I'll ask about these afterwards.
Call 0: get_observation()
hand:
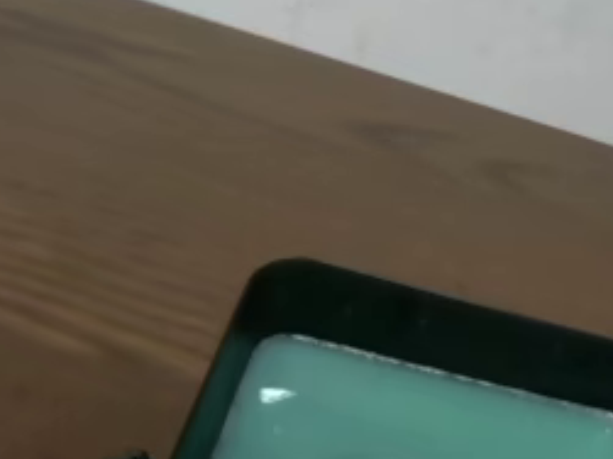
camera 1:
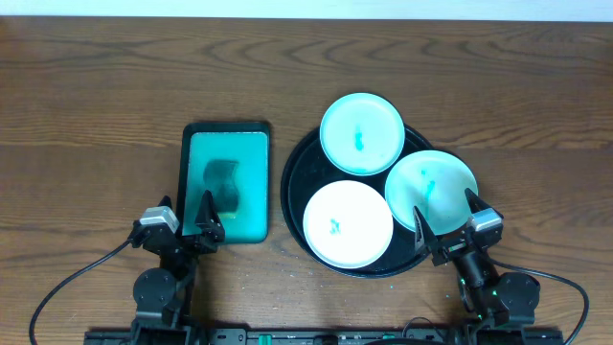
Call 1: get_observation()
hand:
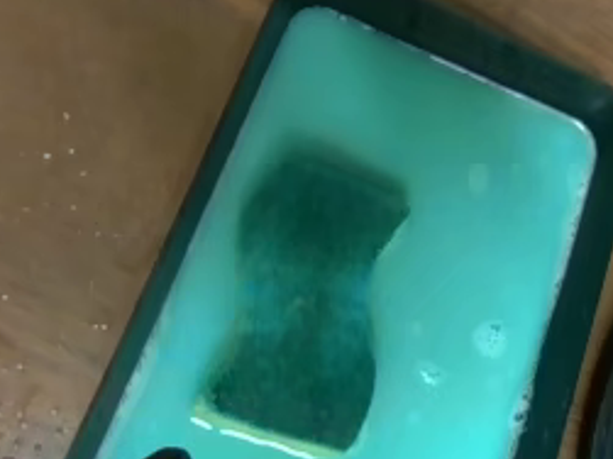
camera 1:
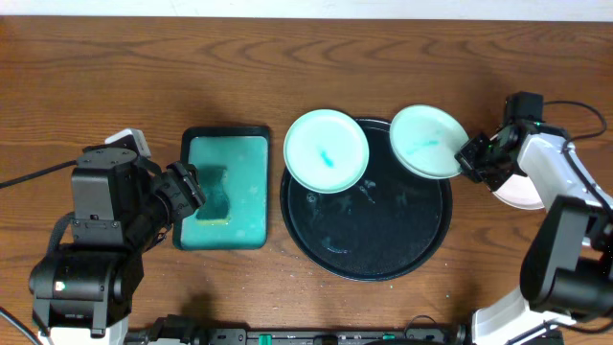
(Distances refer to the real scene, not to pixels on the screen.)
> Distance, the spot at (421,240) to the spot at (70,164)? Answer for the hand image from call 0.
183mm.
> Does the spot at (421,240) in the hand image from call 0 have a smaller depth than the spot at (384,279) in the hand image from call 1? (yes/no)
No.
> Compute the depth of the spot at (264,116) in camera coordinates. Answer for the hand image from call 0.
512mm.
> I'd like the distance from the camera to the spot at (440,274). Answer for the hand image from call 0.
411mm.
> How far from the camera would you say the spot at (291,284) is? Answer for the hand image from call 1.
363mm.
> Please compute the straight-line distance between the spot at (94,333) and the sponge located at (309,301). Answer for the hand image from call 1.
90mm.
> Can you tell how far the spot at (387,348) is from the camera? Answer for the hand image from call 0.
333mm.
